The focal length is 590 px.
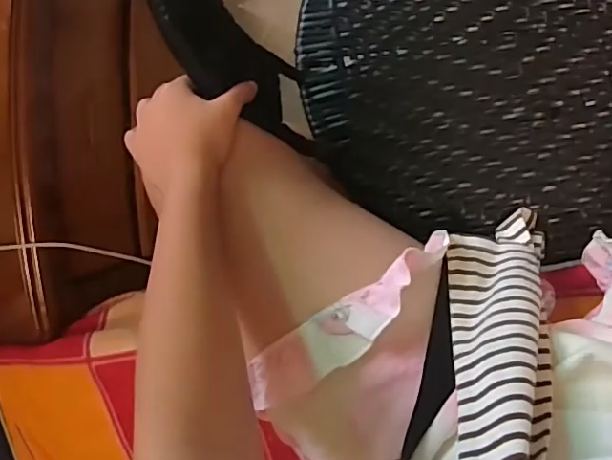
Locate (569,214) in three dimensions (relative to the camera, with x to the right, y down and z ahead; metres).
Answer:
(0.241, -0.016, 0.504)

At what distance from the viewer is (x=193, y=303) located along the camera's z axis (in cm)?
33.3

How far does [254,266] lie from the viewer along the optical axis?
0.441 metres

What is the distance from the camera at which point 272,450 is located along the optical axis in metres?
0.554

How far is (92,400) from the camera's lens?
0.613 meters

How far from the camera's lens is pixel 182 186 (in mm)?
409

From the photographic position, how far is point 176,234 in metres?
0.379

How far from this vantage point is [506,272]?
1.387 feet

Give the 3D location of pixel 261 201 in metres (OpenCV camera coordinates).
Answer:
(-0.036, -0.022, 0.469)

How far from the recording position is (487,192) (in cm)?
52.7

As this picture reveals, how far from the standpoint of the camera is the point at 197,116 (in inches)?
17.29
